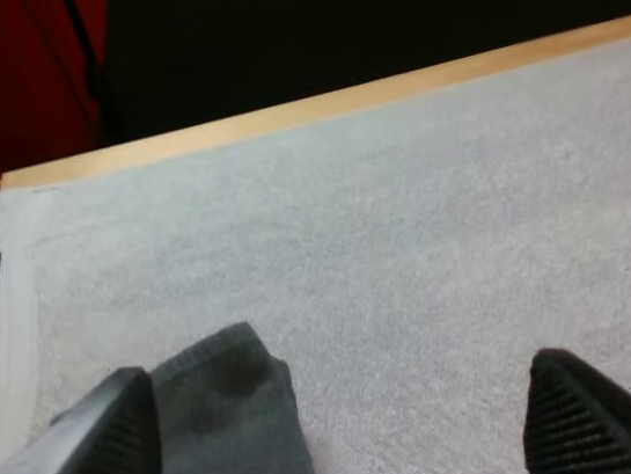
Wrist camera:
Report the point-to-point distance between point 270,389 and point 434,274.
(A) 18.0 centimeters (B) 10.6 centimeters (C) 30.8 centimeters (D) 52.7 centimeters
A
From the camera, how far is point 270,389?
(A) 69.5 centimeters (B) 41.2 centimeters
B
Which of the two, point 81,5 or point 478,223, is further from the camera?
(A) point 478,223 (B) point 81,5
B
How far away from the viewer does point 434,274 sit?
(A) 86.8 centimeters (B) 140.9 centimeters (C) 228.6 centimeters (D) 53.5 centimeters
D
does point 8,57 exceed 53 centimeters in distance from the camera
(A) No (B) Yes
B
